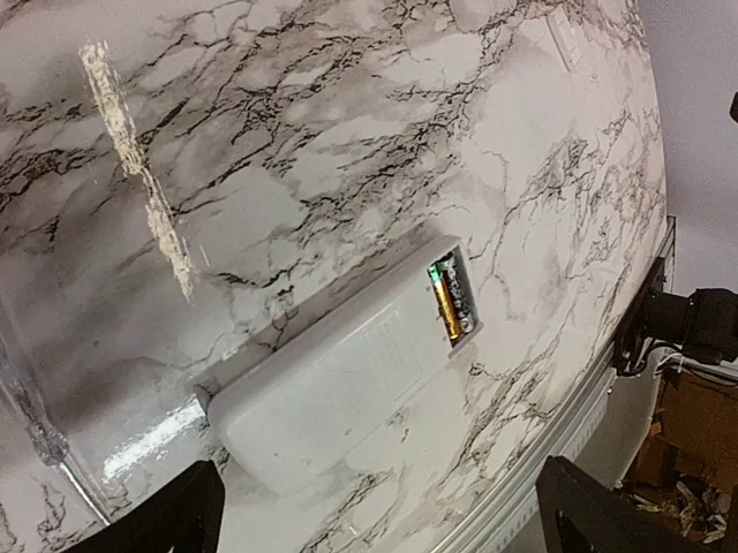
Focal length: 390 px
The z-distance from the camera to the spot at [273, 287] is 13.9 cm.
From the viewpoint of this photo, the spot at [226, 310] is 12.9 cm away.
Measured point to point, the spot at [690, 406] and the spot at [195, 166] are 263.6 cm apart.
